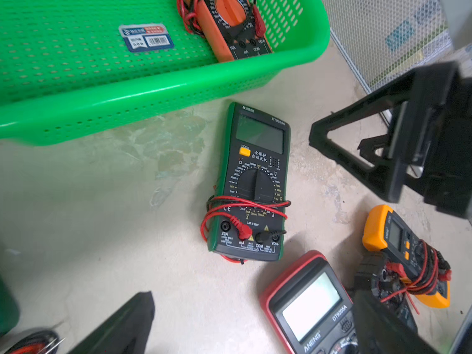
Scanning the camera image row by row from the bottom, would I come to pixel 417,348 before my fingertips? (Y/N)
Y
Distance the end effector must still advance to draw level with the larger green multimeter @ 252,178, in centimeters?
14.6 centimeters
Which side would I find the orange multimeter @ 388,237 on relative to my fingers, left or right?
right
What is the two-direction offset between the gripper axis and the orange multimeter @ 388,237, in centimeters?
right 17.7 centimeters, down 9.7 centimeters
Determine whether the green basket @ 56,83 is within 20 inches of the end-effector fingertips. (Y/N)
Y
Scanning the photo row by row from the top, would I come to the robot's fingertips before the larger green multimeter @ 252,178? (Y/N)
N
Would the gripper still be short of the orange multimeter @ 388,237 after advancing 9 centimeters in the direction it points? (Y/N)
Y
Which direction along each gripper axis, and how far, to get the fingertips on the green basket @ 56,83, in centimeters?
left 18.9 centimeters, up 7.7 centimeters, forward 15.7 centimeters
